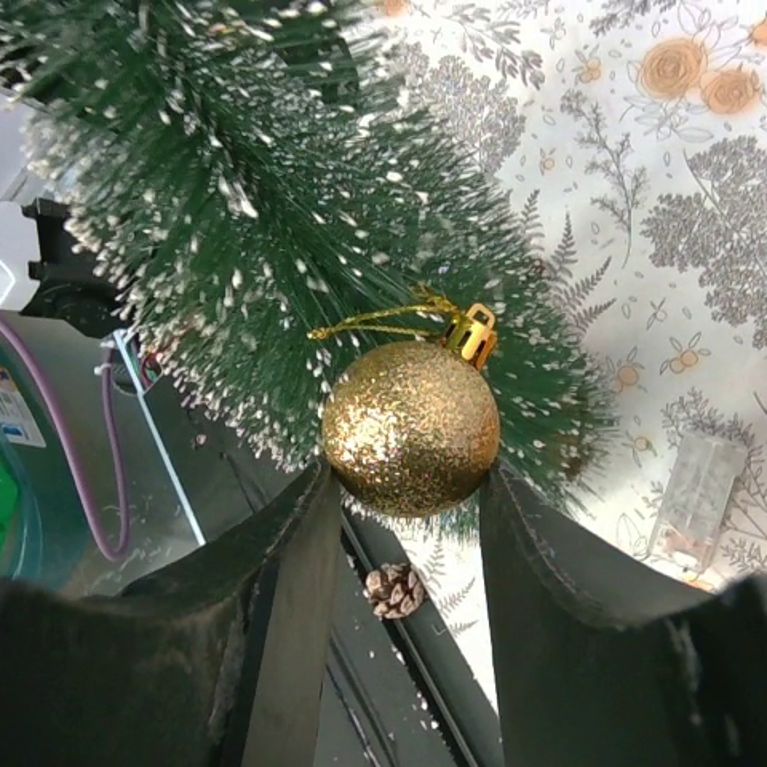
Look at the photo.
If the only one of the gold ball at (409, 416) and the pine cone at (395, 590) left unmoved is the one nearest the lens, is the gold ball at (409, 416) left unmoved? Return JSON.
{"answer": "yes"}

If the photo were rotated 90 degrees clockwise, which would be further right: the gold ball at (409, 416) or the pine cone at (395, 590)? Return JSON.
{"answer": "the gold ball"}

